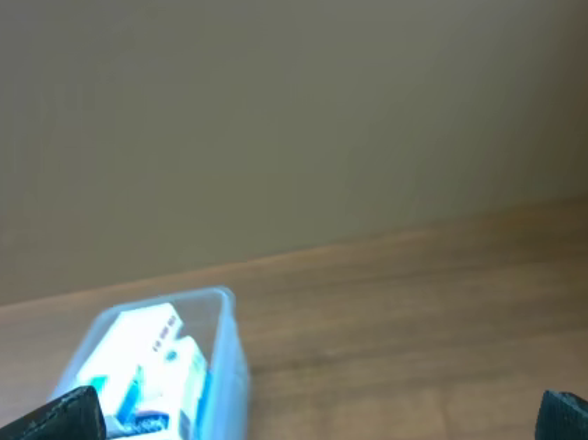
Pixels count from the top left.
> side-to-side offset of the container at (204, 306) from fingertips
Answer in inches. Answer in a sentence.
Compared with the fingertips, the container at (204, 306) sits off to the side by 4.8 inches left.
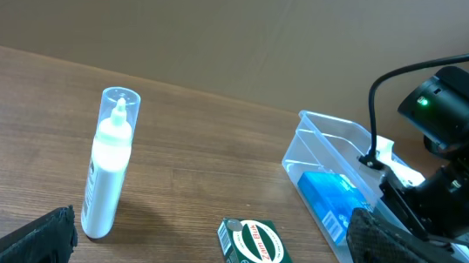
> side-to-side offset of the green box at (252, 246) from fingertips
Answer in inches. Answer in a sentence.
Compared with the fingertips, the green box at (252, 246) sits off to the side by 1.5 inches right.
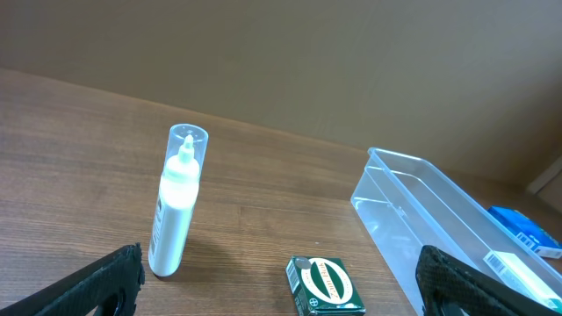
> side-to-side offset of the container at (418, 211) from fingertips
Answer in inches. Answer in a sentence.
Compared with the fingertips, the container at (418, 211) sits off to the side by 6.5 inches right.
